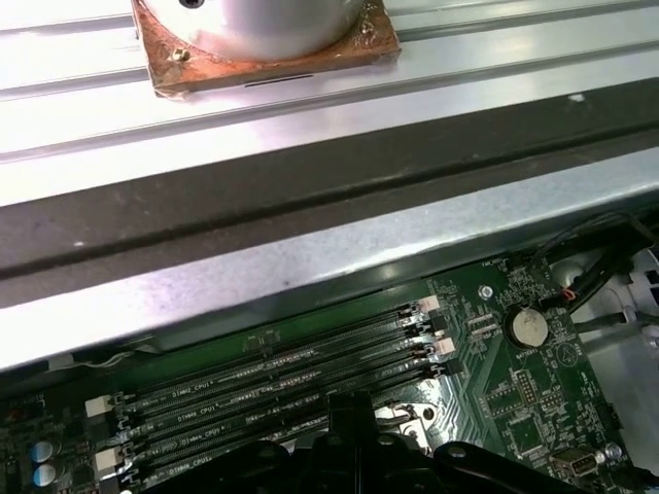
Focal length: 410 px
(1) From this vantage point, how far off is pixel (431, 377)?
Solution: Close to 0.193 meters.
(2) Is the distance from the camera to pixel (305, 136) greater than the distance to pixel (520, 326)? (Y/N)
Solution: Y
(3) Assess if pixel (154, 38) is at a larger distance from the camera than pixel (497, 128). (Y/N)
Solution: Y
